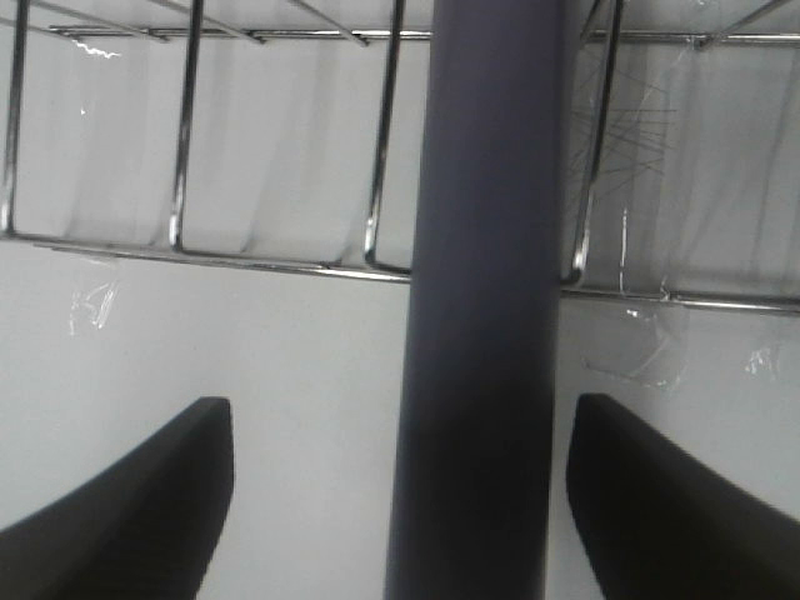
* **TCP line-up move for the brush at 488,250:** 1.5 centimetres right, 3.8 centimetres up
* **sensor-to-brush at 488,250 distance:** 10.9 centimetres
